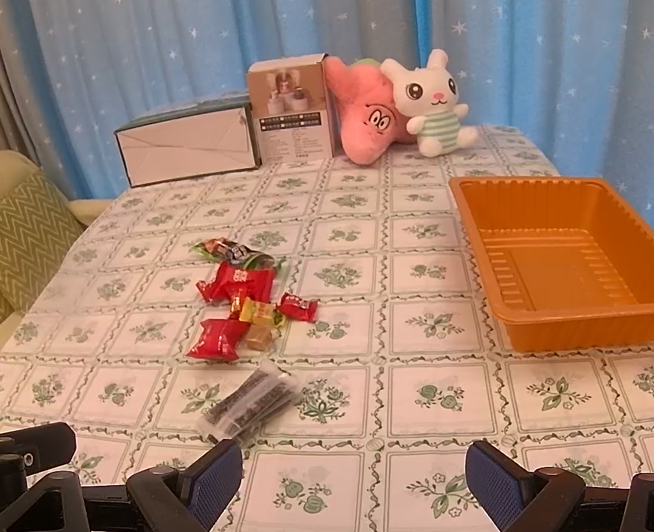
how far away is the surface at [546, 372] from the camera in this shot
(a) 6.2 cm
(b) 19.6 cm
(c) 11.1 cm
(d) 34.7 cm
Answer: (d) 34.7 cm
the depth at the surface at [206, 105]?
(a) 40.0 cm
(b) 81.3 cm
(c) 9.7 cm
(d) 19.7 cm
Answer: (b) 81.3 cm
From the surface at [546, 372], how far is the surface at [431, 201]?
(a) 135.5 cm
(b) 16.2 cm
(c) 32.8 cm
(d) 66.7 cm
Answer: (c) 32.8 cm
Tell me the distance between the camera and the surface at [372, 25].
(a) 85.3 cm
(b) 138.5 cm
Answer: (a) 85.3 cm
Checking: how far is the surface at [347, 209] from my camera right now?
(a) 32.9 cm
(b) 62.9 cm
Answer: (b) 62.9 cm
